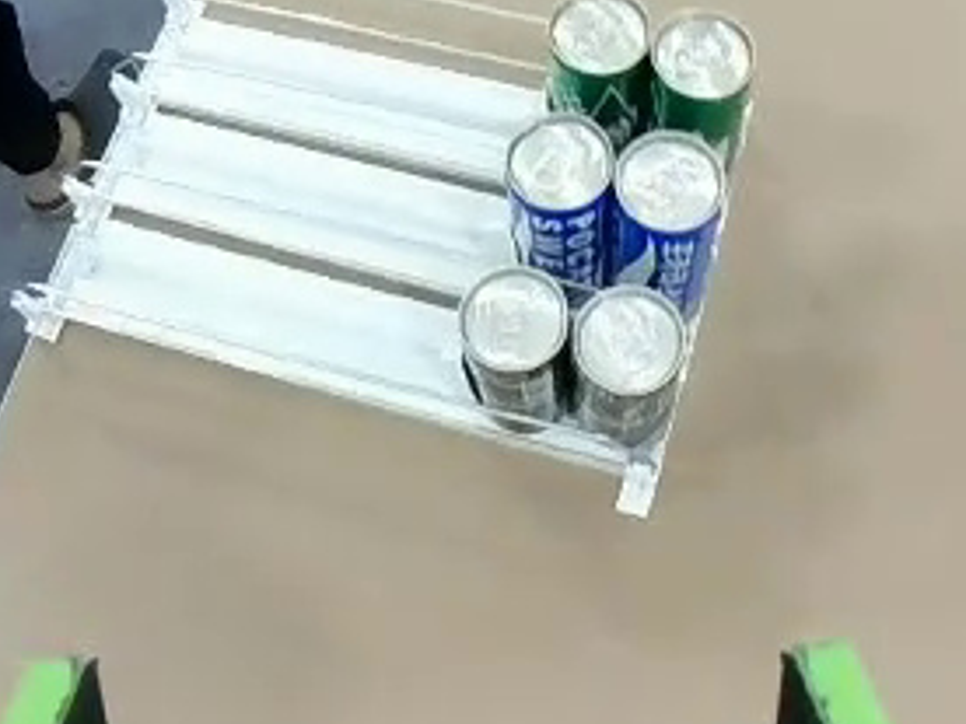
- I'm curious, is the dark can at (631, 344) narrower than 8 cm?
- Yes.
- Tell me whether the dark can at (631, 344) needs to go down or up in the image to reach the blue can at (670, 187).
- Up.
